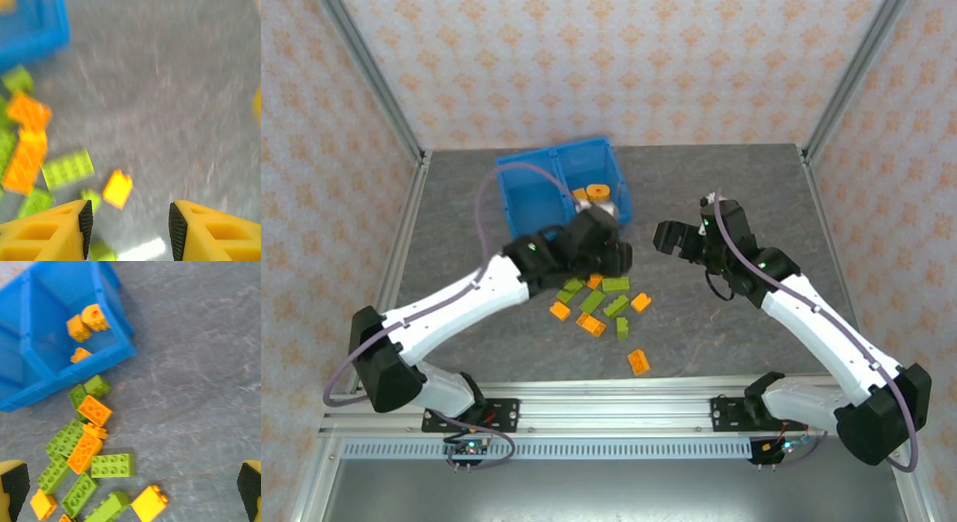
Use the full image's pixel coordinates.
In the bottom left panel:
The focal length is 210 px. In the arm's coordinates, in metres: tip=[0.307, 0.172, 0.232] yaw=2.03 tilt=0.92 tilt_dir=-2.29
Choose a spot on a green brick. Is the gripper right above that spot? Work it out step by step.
Green brick: pixel (113, 465)
Where the gripper would land: (209, 471)
Gap right in the picture ~ -0.132 m
Gap up in the picture ~ 0.009 m
Picture right, in the arm's axes = (cos(yaw), sin(yaw)) = (cos(2.03), sin(2.03)) = (-0.443, 0.896)
Picture up, in the arm's axes = (-sin(yaw), cos(yaw)) = (-0.896, -0.443)
Move = gap right * picture right + gap up * picture up = -0.132 * (-0.443, 0.896) + 0.009 * (-0.896, -0.443) = (0.050, -0.122) m
New position = tip + move = (0.307, 0.172) + (0.050, -0.122) = (0.357, 0.050) m
Distance to move = sqrt(0.050**2 + (-0.122)**2) = 0.132 m
Lined up (within 0.02 m)? 0.132 >= 0.02, so no
